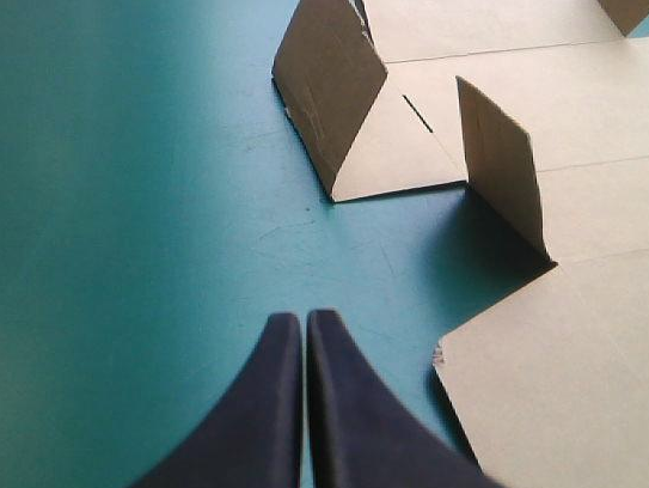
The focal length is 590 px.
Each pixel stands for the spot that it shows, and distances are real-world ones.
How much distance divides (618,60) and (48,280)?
54.1cm

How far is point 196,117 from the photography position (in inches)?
18.04

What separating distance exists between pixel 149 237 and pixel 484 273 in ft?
0.67

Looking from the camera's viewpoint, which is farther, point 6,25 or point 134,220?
point 6,25

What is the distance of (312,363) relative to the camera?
99 mm

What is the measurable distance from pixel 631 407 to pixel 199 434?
0.29 m

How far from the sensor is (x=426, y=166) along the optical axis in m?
0.43

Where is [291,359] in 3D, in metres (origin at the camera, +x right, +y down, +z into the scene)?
(-0.005, 0.019, 0.097)

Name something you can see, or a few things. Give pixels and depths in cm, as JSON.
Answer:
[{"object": "box", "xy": [602, 336], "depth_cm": 33.6}]

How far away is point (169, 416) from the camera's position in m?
0.28

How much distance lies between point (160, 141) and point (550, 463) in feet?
1.05

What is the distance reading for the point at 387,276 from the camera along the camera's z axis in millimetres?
353

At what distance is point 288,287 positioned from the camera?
34.1 cm

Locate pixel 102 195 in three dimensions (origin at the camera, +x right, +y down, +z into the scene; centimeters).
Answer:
(-14.7, -3.2, 38.5)

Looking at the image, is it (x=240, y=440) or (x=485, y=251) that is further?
(x=485, y=251)

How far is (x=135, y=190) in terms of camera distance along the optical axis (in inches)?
15.41

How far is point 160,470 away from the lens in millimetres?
68

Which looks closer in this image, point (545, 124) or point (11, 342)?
point (11, 342)
